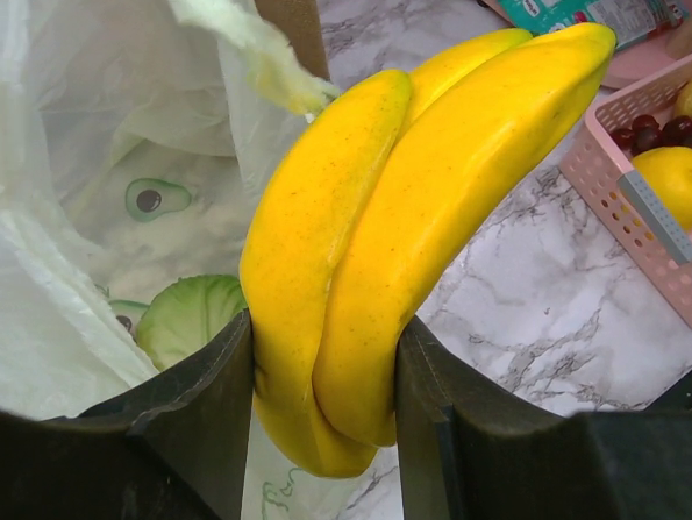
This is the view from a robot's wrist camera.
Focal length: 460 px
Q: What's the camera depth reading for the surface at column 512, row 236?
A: approx. 0.419 metres
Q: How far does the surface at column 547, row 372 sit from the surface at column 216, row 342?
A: approx. 0.338 metres
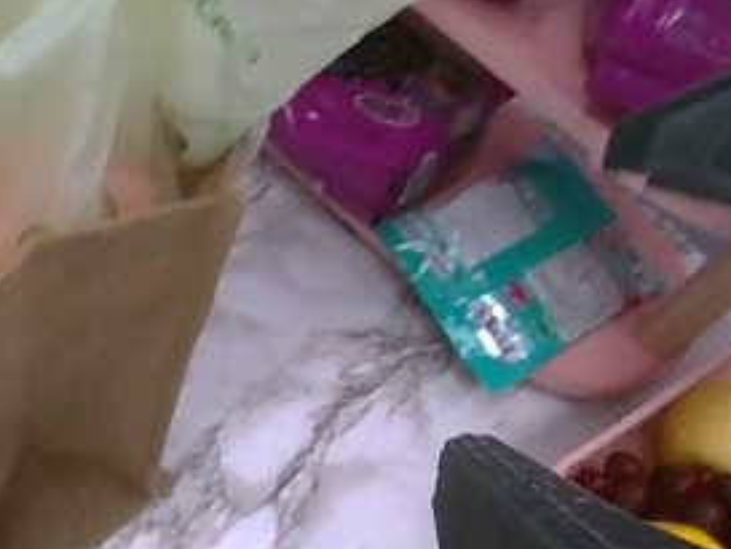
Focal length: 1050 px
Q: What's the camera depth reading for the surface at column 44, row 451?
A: approx. 0.498 metres
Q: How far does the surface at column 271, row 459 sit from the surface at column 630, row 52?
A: approx. 0.282 metres
